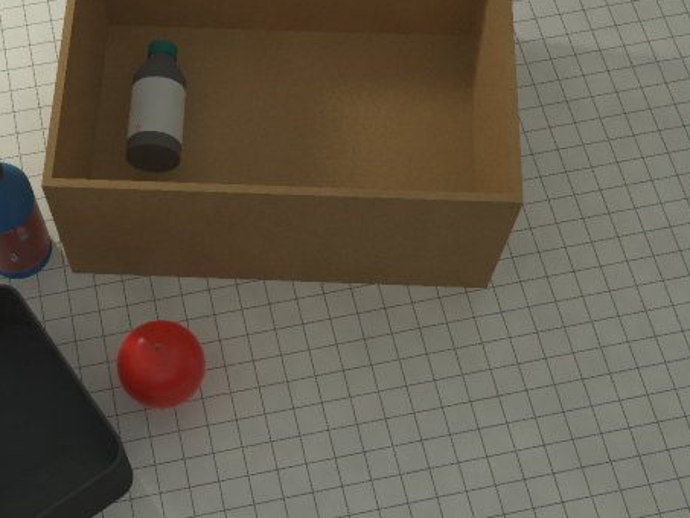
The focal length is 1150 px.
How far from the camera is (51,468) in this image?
1.005 m

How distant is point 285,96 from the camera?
119.4cm

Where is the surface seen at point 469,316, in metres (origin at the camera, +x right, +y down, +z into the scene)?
(0.118, 0.054, 1.101)

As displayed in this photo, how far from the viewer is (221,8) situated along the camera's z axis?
47.10 inches

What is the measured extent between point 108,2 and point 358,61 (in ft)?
0.879

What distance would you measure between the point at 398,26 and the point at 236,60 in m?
0.173

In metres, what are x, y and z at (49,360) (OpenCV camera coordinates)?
(-0.276, 0.094, 1.050)

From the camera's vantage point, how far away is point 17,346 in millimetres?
1054

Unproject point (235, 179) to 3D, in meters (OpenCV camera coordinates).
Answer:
(-0.110, -0.080, 1.147)

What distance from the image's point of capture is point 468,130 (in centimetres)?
118.9

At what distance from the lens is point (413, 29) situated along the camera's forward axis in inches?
48.44

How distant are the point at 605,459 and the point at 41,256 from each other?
0.555 meters

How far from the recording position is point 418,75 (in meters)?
1.215

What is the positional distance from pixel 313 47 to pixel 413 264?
0.956 feet

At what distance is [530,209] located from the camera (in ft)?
3.793

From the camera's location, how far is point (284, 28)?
1.227 meters
